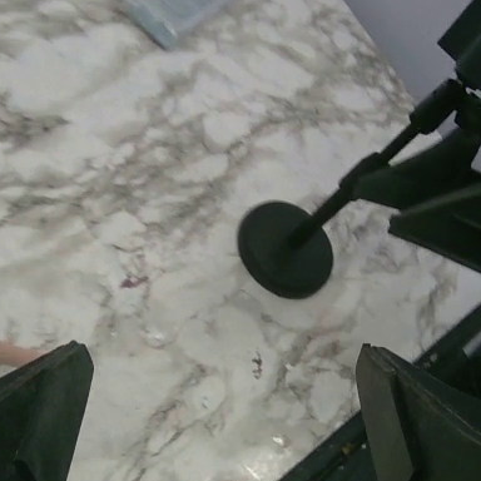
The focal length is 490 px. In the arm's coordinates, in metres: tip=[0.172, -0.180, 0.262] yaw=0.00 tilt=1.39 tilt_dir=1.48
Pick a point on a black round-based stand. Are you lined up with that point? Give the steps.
Black round-based stand: pixel (288, 271)
Where the gripper would land if lowered vertically: (76, 472)
Error right in the image: about 0.171 m
Error up in the image: about 0.200 m
Image right, in the arm's axes = (cos(yaw), sin(yaw)) = (cos(0.00), sin(0.00)) = (1.000, 0.000)
Image up, in the arm's axes = (-sin(yaw), cos(yaw)) = (0.000, 1.000)
Move = error right * image right + error up * image up = 0.171 * (1.000, 0.000) + 0.200 * (0.000, 1.000) = (0.171, 0.200) m
New position = tip + move = (0.172, -0.180) + (0.171, 0.200) = (0.343, 0.020) m
Distance to move = sqrt(0.171^2 + 0.200^2) = 0.263 m
Lined up (within 0.02 m)? 0.263 >= 0.02, so no
